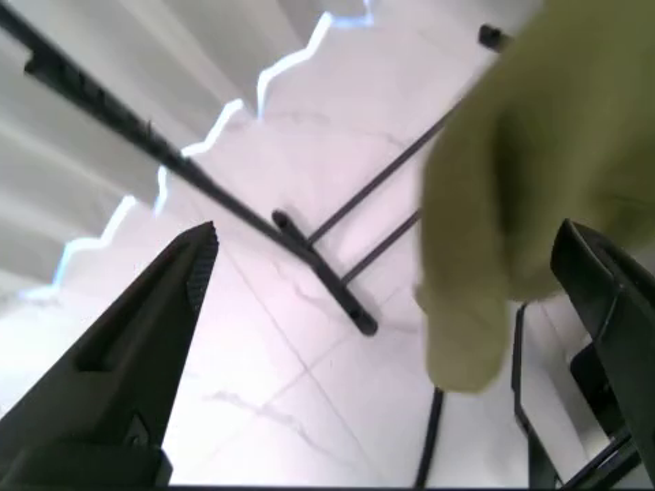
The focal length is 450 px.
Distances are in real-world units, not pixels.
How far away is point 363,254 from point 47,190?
840 millimetres

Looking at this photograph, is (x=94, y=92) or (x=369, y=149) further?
(x=369, y=149)

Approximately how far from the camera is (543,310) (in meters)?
0.66

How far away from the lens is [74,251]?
137.5cm

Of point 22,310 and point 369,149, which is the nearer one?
point 369,149

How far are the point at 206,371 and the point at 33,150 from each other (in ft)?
2.17

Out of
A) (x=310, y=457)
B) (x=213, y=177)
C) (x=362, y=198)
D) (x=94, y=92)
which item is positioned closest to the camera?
(x=94, y=92)

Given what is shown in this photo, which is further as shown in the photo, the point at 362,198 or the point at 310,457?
the point at 362,198

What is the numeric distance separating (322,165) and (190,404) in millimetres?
680

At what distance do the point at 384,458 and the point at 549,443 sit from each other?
1.253 ft

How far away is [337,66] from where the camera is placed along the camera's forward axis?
1.27 m

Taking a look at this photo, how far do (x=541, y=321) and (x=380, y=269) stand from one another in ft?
1.40

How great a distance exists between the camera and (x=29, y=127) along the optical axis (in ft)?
3.34

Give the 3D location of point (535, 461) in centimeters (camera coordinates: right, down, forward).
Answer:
(30.7, 31.9, 63.4)

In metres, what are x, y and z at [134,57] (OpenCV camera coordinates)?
(-0.458, -0.447, 1.074)

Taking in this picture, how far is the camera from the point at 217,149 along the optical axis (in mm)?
1325

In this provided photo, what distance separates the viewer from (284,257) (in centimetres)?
112.8

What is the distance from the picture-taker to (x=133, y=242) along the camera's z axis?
1317 millimetres

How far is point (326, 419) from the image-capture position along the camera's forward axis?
0.96 meters

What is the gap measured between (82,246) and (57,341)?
0.933 feet

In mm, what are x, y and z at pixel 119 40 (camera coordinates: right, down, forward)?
(-472, -468, 1027)

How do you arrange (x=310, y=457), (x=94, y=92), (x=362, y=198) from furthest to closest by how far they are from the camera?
(x=362, y=198)
(x=310, y=457)
(x=94, y=92)

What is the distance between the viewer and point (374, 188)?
109.7 centimetres
